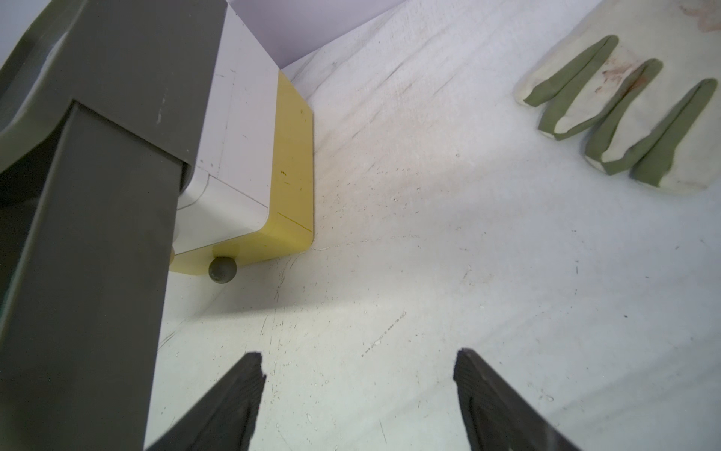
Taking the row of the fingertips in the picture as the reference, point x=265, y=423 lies below it.
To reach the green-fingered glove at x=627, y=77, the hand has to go right.
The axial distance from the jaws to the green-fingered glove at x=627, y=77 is 17cm.
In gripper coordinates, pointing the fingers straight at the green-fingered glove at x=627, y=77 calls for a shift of 21cm right and 9cm up.
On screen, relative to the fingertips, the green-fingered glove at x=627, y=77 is higher.
